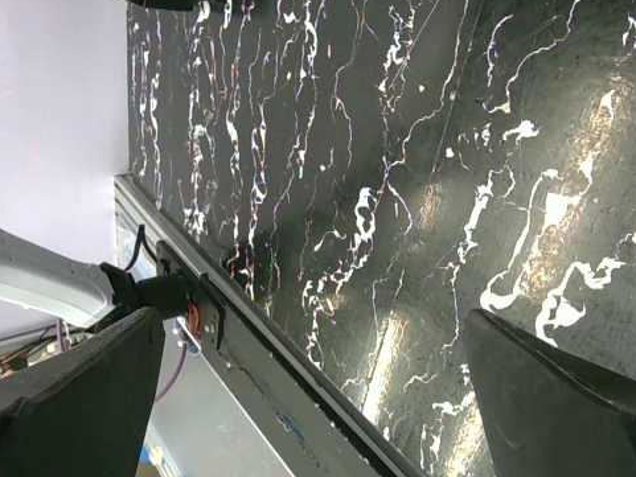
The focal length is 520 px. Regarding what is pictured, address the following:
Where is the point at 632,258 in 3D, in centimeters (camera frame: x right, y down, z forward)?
(16.2, 1.0, 26.4)

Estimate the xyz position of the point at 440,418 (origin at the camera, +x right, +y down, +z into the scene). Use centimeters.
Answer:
(9.4, 13.8, 39.3)

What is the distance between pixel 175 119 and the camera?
0.676 m

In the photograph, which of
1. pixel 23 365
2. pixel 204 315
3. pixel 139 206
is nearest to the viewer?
pixel 204 315

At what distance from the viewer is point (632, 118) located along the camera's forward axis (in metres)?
0.253

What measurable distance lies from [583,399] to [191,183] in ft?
2.083

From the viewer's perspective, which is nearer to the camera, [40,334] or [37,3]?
[37,3]

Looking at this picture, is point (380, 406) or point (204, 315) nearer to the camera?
point (380, 406)

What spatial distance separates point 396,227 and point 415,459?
195 millimetres

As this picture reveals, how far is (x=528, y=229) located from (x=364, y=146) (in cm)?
14.9

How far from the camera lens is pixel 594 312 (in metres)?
0.285

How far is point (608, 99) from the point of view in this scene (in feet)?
0.854

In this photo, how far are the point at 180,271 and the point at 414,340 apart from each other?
0.423m

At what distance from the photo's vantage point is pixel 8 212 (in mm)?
839

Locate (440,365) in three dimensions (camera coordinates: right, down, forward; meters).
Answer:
(0.091, 0.095, 0.383)

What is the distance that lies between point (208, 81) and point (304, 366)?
0.333 metres

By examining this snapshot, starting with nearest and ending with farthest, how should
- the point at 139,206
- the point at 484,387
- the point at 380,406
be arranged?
the point at 484,387 < the point at 380,406 < the point at 139,206

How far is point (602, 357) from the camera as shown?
285 millimetres

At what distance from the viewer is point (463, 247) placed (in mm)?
348

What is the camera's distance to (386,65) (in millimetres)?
373

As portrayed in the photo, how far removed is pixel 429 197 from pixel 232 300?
344 mm

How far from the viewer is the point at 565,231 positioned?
11.42 inches

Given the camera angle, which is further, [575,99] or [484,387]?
[575,99]
